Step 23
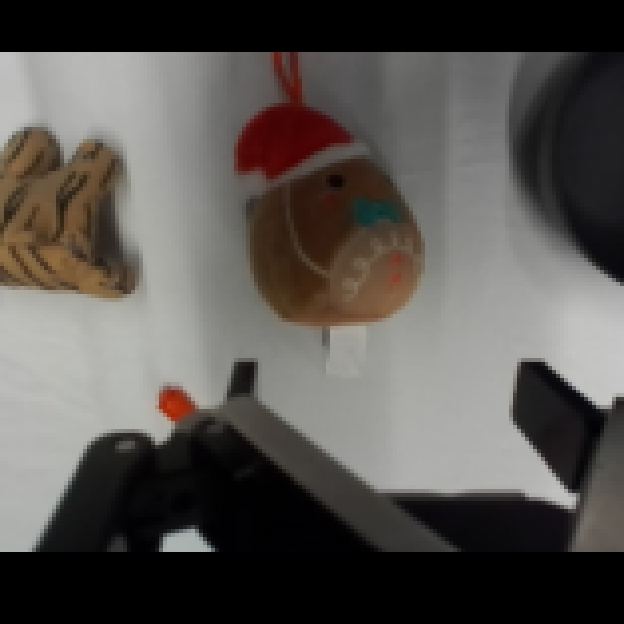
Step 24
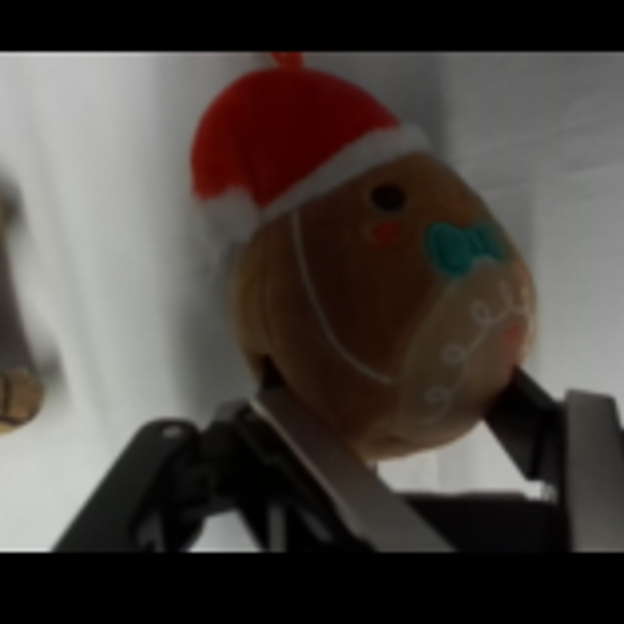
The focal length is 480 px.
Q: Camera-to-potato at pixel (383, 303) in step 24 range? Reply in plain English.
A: The depth is 11.4 centimeters.
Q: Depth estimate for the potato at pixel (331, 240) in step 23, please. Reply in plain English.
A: About 24.7 centimeters from the camera.
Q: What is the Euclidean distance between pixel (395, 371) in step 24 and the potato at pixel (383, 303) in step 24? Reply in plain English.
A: approx 1.6 centimeters
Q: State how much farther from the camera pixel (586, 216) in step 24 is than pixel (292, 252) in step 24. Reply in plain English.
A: Roughly 8.0 centimeters farther from the camera.
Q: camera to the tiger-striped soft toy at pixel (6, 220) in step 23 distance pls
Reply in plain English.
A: Around 23.7 centimeters.
